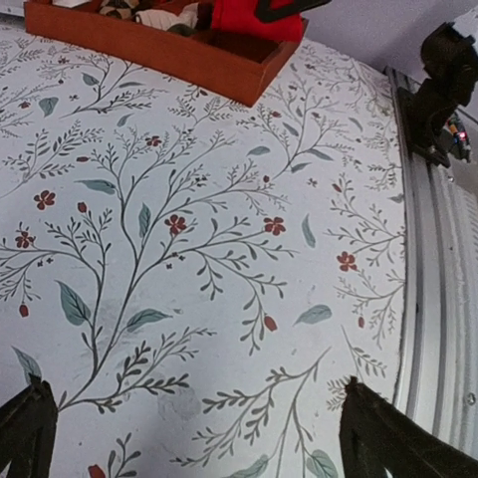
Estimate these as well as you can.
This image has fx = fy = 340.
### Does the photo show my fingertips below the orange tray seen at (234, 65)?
yes

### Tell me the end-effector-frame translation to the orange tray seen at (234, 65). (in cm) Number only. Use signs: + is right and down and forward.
[3.8, -10.6, 28.9]

